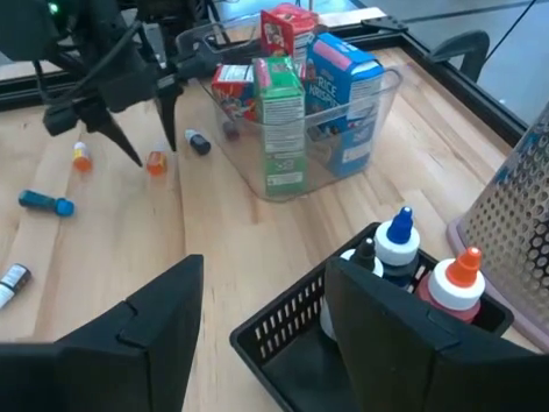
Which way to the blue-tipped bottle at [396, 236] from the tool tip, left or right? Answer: Right, that's it.
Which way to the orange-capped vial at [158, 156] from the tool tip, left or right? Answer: Left, that's it.
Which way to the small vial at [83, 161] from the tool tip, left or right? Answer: Left, that's it.
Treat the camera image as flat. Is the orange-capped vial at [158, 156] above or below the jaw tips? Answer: In the camera image, the orange-capped vial at [158, 156] is above the jaw tips.
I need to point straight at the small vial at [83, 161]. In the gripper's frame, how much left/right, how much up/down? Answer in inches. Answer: The sideways and vertical offset from the gripper's axis to the small vial at [83, 161] is 8.0 in left and 2.3 in down.
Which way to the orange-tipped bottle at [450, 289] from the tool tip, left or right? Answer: Right, that's it.
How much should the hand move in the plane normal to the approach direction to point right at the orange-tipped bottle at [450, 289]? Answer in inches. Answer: It's 4.4 in right and 2.5 in down.
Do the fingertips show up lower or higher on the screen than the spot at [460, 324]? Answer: The fingertips are higher in the 2D image.
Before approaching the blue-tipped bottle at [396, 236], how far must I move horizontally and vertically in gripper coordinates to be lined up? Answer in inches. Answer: The gripper should go 3.5 in right and 1.8 in down.
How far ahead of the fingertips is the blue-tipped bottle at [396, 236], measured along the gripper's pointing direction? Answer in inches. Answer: Around 4.6 in forward.
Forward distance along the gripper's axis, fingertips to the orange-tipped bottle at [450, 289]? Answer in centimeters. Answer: Approximately 8.8 cm.
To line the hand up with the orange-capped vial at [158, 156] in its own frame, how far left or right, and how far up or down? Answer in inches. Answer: To line the gripper up with the orange-capped vial at [158, 156] in its own frame, it should move 4.2 in left and 2.0 in down.
